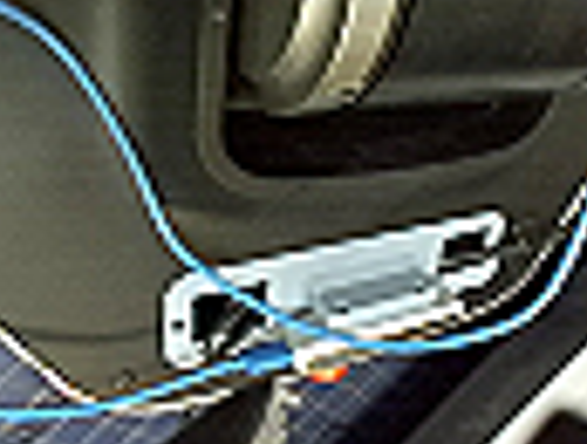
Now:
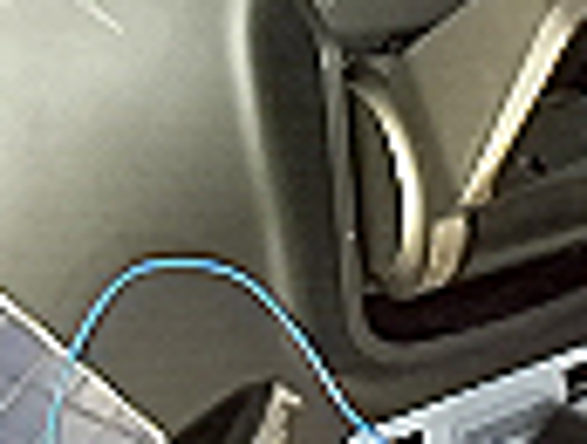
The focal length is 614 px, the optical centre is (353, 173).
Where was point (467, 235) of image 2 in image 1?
[387, 43]
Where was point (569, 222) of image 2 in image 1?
[514, 63]
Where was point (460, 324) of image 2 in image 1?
[342, 167]
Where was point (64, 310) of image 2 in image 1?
out of view
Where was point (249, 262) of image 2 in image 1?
[62, 24]
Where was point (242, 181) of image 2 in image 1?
out of view
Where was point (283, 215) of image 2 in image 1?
out of view
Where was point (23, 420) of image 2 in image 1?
out of view
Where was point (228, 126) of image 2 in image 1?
out of view
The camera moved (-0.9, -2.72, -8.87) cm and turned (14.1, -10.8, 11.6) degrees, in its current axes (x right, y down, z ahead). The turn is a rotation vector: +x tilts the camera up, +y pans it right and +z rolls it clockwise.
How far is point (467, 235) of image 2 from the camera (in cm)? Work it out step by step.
In image 1: (387, 43)
Lens distortion: small
Without the rotation = (387, 43) rotated by (-14.1, 10.8, -11.6) degrees = (491, 178)
Disparity in y = 178 − 235 = -57 px
Pixels from centre = 178 − 173 = 5 px
Depth = (focal length × move down − pixels from centre × move ahead) ÷ disparity = (614 × (-2.72) − 5 × (-8.87)) ÷ (-57) = (-1670.08 − (-44.35)) ÷ (-57) = -1625.73 ÷ (-57) = 28.5 cm
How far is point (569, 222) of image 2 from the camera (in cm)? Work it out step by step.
In image 1: (514, 63)
Lens distortion: small
Without the rotation = (514, 63) rotated by (-14.1, 10.8, -11.6) degrees = (629, 169)
Disparity in x = 629 − 569 = 60 px
Pixels from centre = 629 − 353 = 276 px
Depth = (focal length × move right − pixels from centre × move ahead) ÷ disparity = (614 × (-0.9) − 276 × (-8.87)) ÷ 60 = (-552.6 − (-2448.12)) ÷ 60 = 1895.52 ÷ 60 = 31.6 cm
